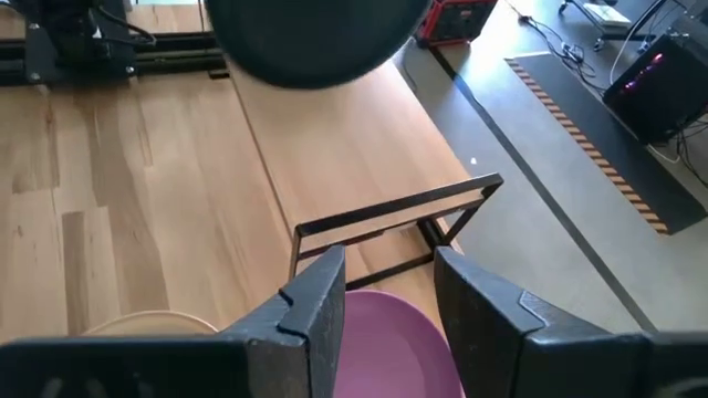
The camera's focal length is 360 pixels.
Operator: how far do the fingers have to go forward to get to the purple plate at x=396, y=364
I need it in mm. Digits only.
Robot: 209
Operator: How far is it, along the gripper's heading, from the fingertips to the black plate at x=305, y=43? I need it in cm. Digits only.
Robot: 24.7
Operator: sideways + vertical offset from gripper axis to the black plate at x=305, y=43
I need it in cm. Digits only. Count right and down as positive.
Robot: (-6.0, -7.4)
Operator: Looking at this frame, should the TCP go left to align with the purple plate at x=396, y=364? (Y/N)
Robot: N
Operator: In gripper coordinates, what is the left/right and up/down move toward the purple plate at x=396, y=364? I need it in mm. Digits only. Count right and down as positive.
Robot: (28, 251)
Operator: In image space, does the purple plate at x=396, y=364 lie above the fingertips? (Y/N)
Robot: N
